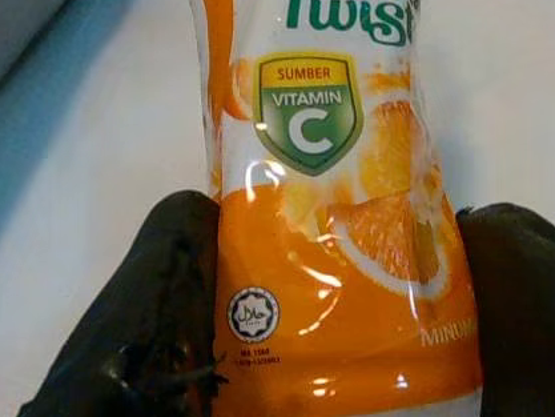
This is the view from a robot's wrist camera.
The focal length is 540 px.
depth reading for point [293, 189] = 8.6cm
point [284, 99] z distance from camera = 9.1cm
measured depth of the orange drink bottle at [330, 167] = 8.6cm
